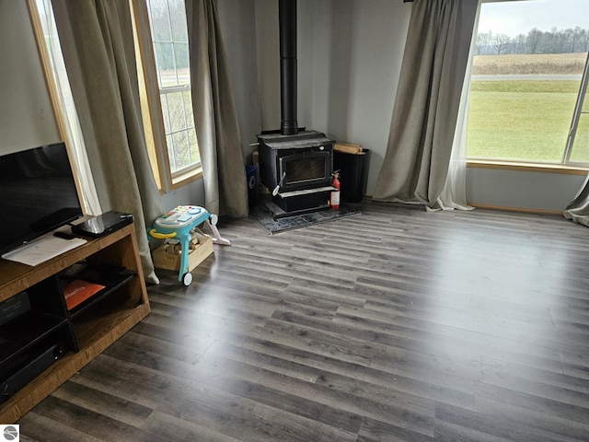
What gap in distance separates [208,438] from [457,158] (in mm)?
3566

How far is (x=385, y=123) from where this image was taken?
4.20m

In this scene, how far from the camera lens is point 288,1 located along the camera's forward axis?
11.4 ft

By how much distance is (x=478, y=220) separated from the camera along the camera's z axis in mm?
3740

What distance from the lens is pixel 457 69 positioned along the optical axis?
3.65m

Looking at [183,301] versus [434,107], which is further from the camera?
[434,107]

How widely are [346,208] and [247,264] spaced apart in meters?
1.59

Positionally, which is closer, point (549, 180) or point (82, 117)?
point (82, 117)

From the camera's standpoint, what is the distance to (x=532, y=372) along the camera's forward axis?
1855mm

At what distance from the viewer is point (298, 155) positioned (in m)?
3.61

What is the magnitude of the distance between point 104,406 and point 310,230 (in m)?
2.28

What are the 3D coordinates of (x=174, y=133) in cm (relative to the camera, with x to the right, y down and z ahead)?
(-111, -81, 336)

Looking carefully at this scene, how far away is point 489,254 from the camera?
3045 mm

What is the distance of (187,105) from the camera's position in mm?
3465

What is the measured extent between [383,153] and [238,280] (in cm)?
250

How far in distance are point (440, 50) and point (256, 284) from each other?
2.92 meters

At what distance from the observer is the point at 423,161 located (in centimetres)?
400

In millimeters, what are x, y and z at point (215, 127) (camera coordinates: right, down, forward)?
(-761, -904, 3520)

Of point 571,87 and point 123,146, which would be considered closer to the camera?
point 123,146

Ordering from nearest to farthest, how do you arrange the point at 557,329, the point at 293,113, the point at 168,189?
the point at 557,329 < the point at 168,189 < the point at 293,113

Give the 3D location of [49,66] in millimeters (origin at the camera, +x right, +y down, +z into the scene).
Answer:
(-1399, -879, 2074)

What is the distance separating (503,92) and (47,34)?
418 cm

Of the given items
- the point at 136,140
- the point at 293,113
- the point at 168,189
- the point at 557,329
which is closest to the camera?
the point at 557,329
